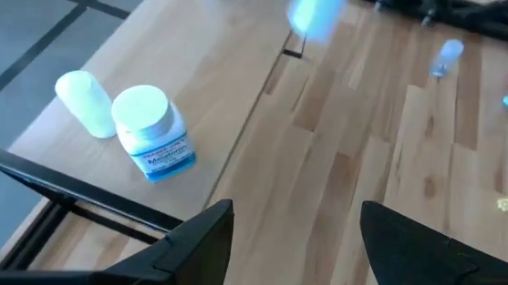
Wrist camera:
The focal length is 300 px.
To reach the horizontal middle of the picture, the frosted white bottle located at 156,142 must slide right.
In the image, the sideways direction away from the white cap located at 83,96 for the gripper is right.
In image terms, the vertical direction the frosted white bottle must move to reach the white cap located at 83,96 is up.
